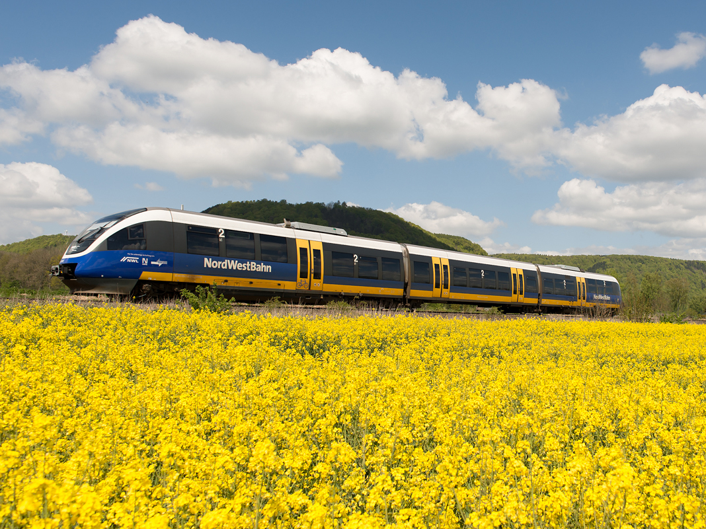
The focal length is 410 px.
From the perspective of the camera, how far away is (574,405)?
4544mm

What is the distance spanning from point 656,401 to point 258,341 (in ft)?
17.7

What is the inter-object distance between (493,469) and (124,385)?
3.47 metres

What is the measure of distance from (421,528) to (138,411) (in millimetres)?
2718

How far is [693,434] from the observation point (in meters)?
3.45

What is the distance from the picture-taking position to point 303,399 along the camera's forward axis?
163 inches

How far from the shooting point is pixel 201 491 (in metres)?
2.35

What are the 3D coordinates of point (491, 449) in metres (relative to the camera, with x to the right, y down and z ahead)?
(1.01, 1.35, 3.02)

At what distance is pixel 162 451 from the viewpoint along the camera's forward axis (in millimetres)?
2548

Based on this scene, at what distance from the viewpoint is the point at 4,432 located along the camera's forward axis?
130 inches

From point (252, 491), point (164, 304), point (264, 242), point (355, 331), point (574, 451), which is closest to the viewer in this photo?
point (252, 491)

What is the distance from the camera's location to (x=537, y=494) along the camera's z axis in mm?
2782

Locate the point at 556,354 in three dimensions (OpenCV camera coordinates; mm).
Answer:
(4318, 1911, 8815)

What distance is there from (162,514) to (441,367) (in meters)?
4.59

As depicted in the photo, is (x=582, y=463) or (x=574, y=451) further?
(x=574, y=451)

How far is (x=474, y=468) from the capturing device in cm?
275

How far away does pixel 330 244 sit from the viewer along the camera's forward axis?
15288 mm

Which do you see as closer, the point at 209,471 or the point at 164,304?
the point at 209,471

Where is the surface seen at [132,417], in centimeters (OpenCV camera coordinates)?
(-184, 128, 343)

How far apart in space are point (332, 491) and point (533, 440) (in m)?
2.31

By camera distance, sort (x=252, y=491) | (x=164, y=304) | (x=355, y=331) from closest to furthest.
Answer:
(x=252, y=491)
(x=355, y=331)
(x=164, y=304)

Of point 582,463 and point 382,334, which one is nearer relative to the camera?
point 582,463

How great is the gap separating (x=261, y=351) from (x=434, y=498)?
419cm
